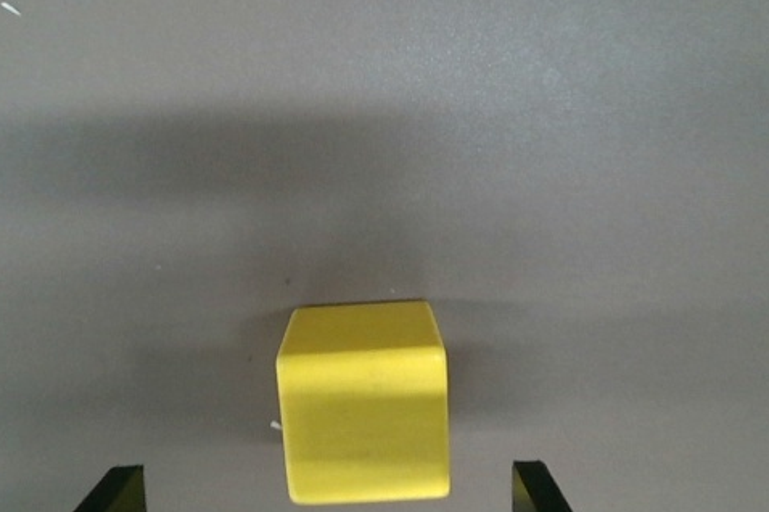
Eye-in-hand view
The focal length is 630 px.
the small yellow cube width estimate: 5.0 centimetres
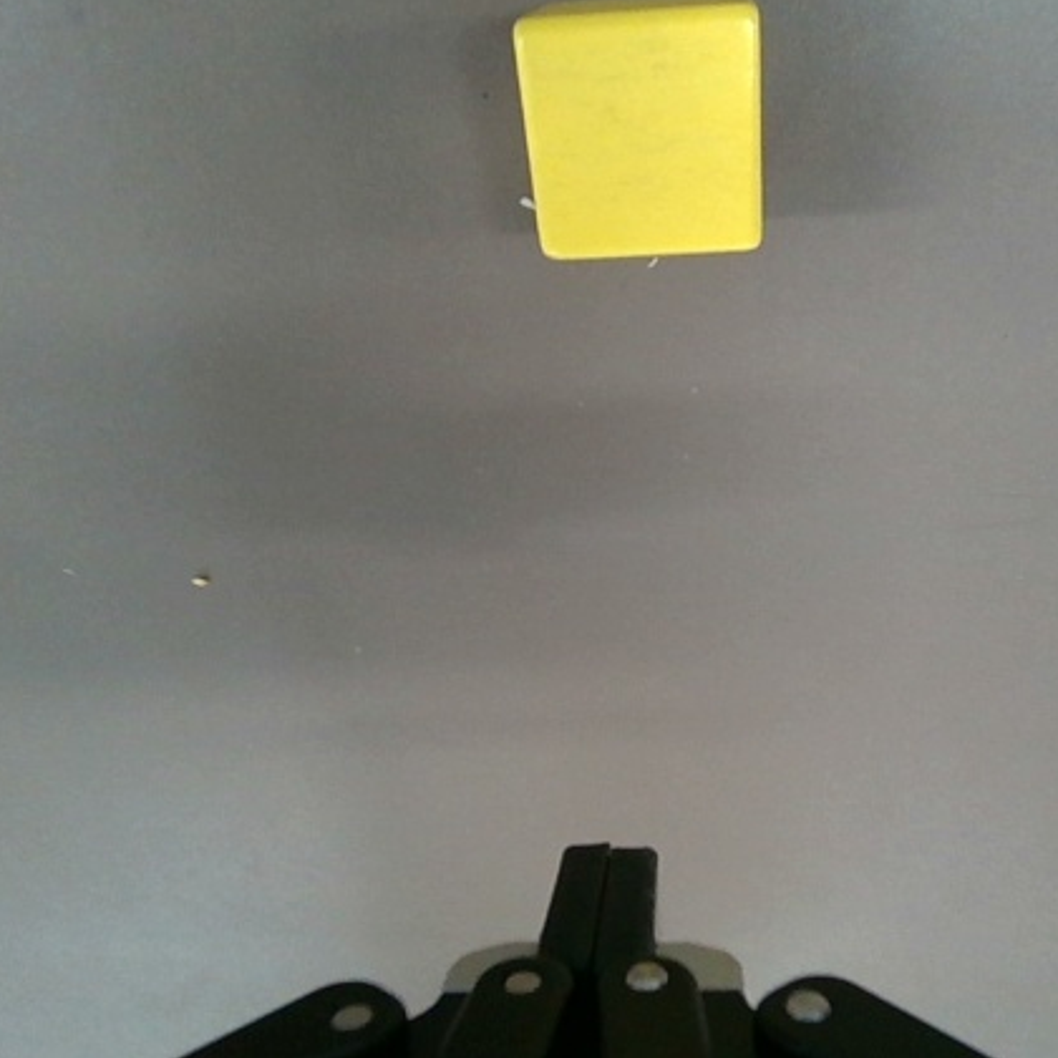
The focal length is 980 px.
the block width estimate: 4.9 centimetres
